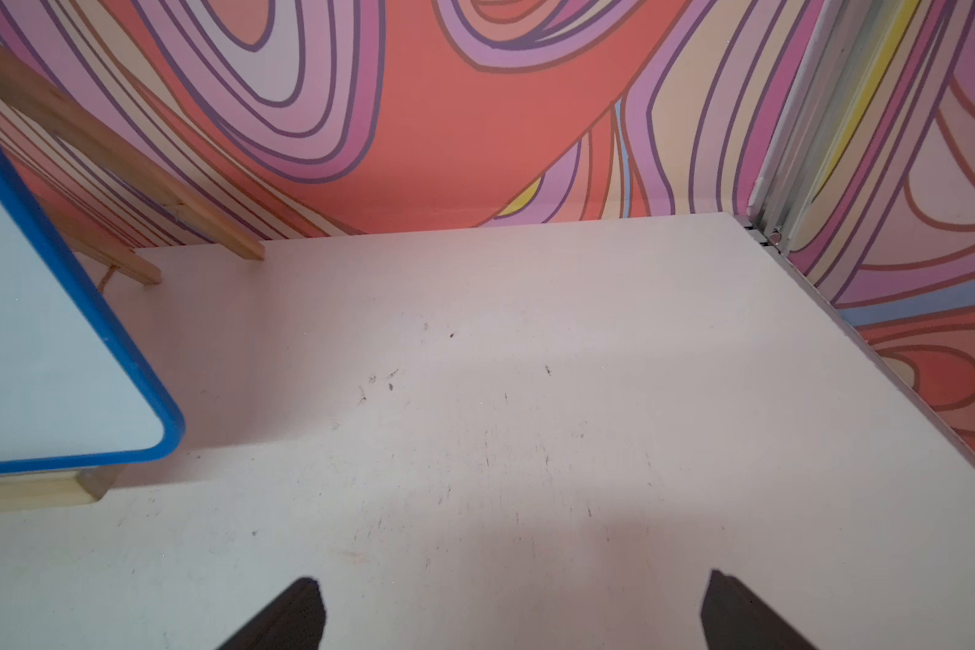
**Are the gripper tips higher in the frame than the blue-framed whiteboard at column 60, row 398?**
No.

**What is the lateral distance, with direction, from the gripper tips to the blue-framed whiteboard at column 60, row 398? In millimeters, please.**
Left: 174 mm.

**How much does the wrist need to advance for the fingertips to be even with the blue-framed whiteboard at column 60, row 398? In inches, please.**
2.7 in.

